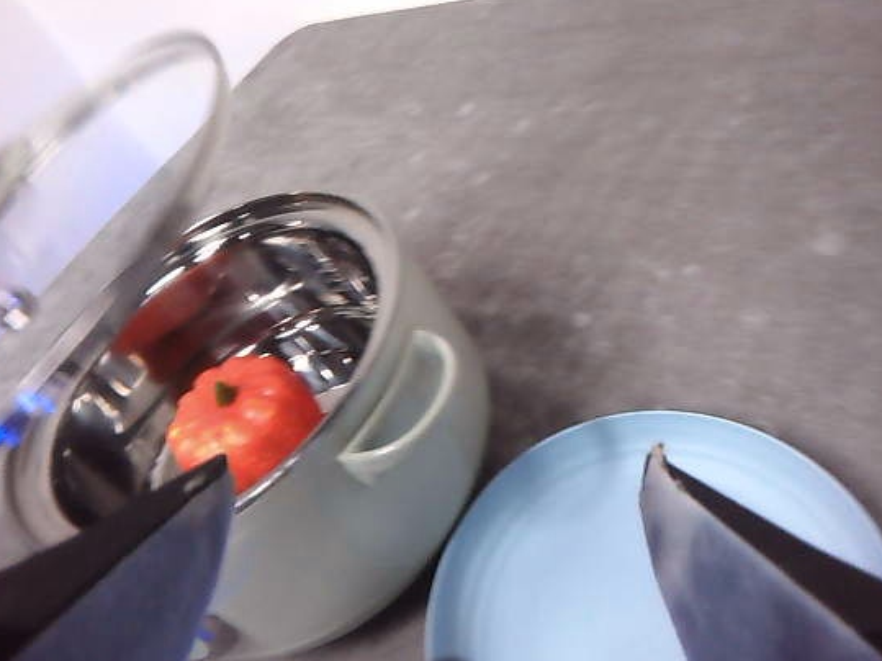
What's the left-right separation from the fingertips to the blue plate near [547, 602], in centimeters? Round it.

5 cm right

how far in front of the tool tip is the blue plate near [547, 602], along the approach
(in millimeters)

170 mm

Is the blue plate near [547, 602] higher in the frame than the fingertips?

no

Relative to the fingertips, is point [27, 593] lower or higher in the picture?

lower

